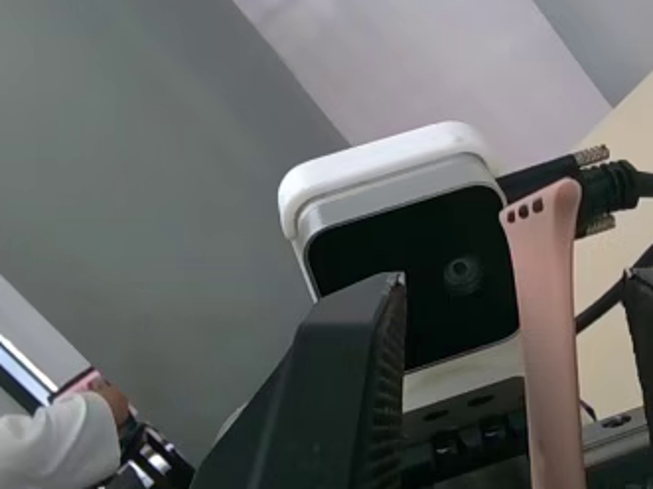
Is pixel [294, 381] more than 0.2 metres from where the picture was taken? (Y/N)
N
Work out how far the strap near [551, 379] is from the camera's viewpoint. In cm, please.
Around 11 centimetres.
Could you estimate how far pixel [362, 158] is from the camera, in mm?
Close to 158 millimetres.
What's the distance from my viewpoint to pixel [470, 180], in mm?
I'd estimate 150 millimetres.
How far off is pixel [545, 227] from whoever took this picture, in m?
Around 0.11 metres.
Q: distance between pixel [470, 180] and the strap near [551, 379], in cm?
My estimate is 5 centimetres.
